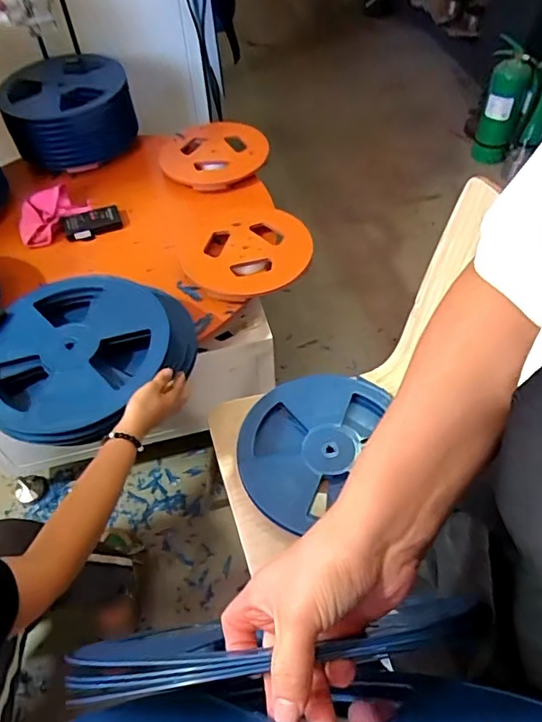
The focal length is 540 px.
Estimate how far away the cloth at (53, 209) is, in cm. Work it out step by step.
Endpoints: (23, 244), (91, 206)
Physical span ≈ 18.3 cm
Span in the image = √((91 − 23)² + (244 − 206)²) = 78 px
Depth = focal length × physical span / span in the image = 540 × 18.3 / 78 = 126.7 cm
